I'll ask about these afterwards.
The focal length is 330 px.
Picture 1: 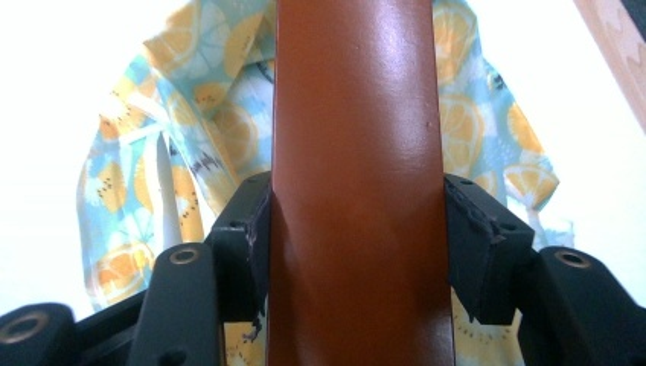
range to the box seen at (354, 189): 85 millimeters
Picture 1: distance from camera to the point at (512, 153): 208 millimeters
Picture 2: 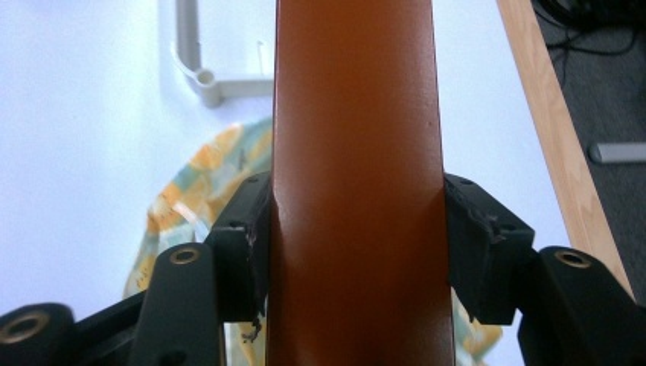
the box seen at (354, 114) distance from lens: 84 millimeters
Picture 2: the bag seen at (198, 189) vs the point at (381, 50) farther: the bag seen at (198, 189)
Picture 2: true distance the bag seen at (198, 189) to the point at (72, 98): 133 millimeters
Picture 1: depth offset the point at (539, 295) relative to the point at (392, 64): -33 millimeters
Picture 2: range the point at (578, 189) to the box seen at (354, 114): 413 millimeters
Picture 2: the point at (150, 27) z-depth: 295 millimeters
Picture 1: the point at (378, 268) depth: 79 millimeters
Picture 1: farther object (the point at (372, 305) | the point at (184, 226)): the point at (184, 226)
